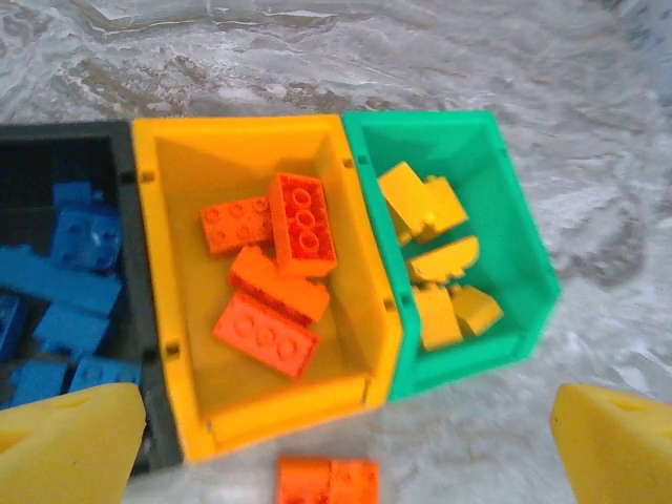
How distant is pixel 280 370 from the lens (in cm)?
26.1

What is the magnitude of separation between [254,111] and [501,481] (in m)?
0.340

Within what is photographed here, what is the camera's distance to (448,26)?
1.432ft

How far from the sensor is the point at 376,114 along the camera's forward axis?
0.874ft

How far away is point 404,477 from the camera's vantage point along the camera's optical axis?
280 millimetres

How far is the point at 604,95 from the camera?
0.485 meters

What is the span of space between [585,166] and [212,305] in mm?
403

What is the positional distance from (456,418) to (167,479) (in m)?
0.199

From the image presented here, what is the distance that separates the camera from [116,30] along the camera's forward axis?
12.41 inches

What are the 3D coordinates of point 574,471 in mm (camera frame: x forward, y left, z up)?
(85, -49, -46)

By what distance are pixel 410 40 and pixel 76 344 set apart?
1.275ft

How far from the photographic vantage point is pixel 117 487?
0.085 m

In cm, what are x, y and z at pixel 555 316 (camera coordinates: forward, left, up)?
(36.2, -19.0, -5.7)

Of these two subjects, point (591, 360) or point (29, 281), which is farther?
point (591, 360)

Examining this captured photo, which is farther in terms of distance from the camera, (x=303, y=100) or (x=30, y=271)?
(x=303, y=100)

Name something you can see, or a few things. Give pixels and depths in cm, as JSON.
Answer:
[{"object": "black bin", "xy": [63, 156], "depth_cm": 21.5}, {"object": "orange bin", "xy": [156, 264], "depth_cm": 19.7}, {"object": "green bin", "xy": [525, 264], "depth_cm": 28.3}]

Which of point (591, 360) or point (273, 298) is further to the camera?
point (591, 360)

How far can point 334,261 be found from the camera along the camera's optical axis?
254mm
